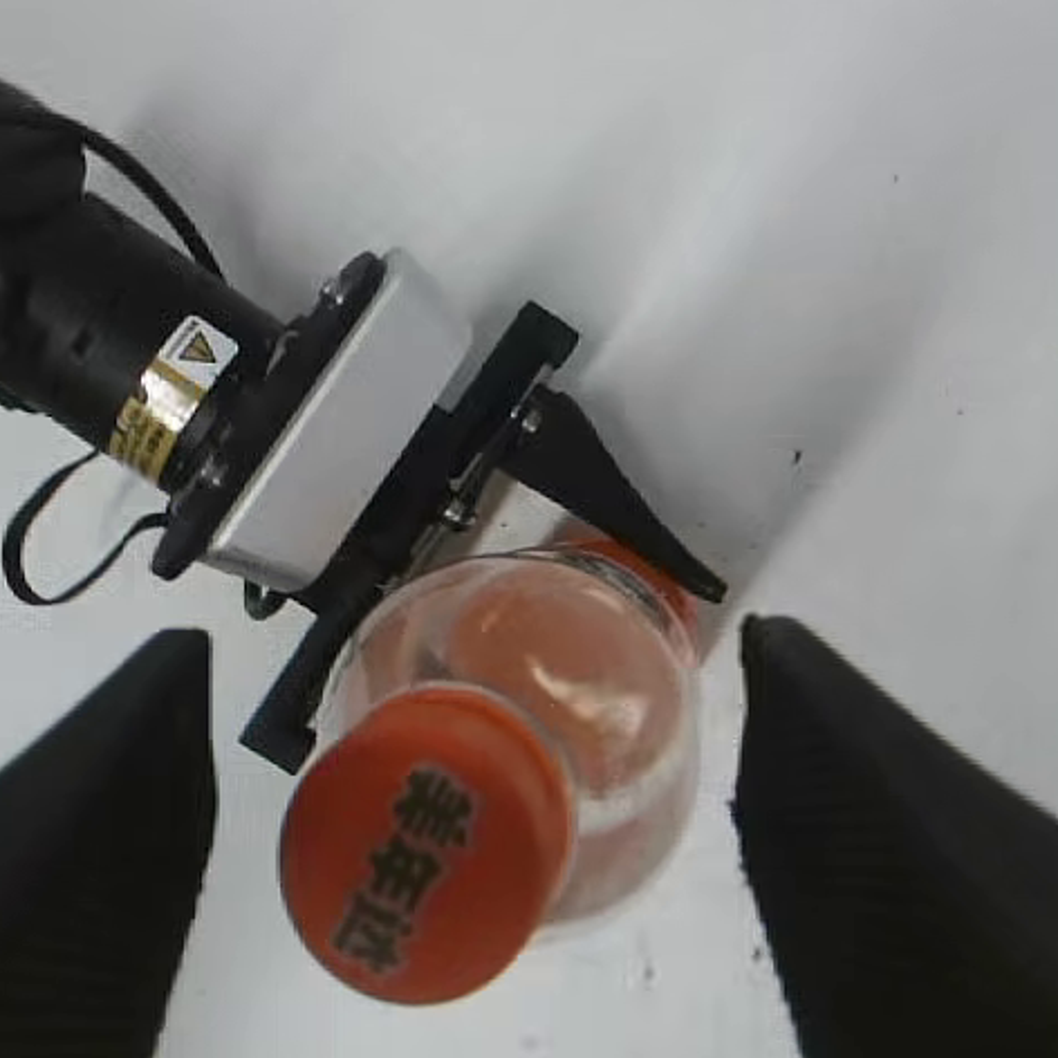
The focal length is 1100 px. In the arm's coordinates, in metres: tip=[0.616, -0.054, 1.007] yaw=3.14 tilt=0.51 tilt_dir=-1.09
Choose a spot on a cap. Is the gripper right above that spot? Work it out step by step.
Cap: at (424, 873)
Where the gripper would land: (476, 714)
Error right in the image ≈ -0.002 m
Error up in the image ≈ -0.013 m
Image right, in the arm's axes = (cos(yaw), sin(yaw)) = (cos(3.14), sin(3.14)) = (-1.000, 0.002)
Image up, in the arm's axes = (-sin(yaw), cos(yaw)) = (-0.002, -1.000)
Move = error right × image right + error up × image up = -0.002 × (-1.000, 0.002) + (-0.013) × (-0.002, -1.000) = (0.002, 0.013) m
New position = tip + move = (0.616, -0.054) + (0.002, 0.013) = (0.618, -0.041) m
Distance to move = √(0.002² + 0.013²) = 0.013 m
Lined up (within 0.02 m)? 0.013 < 0.02, so yes
